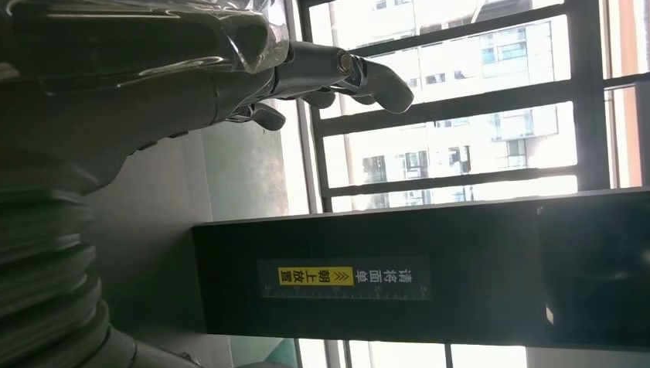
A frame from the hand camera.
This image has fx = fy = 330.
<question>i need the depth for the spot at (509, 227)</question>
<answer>I'd say 28.7 centimeters.</answer>
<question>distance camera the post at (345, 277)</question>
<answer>Roughly 34.1 centimeters from the viewpoint.</answer>
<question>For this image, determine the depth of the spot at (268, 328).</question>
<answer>Approximately 37.6 centimeters.</answer>
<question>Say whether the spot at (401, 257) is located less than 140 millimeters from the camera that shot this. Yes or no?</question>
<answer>no</answer>
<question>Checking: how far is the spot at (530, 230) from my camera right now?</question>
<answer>Somewhere near 28.2 centimeters.</answer>
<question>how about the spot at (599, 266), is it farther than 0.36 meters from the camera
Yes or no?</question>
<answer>no</answer>
